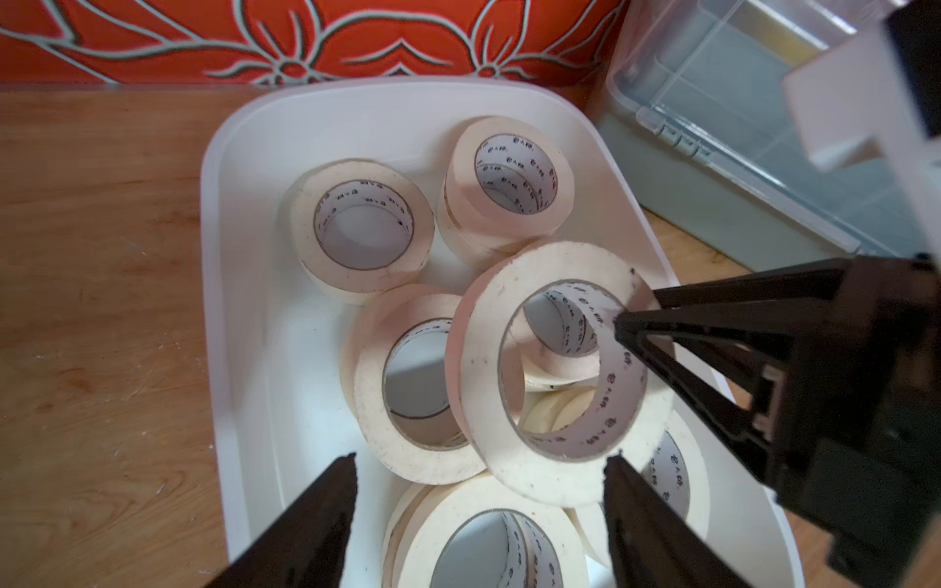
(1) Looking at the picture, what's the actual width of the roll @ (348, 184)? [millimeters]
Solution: 114 mm.
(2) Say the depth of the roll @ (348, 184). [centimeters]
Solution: 28.8 cm.
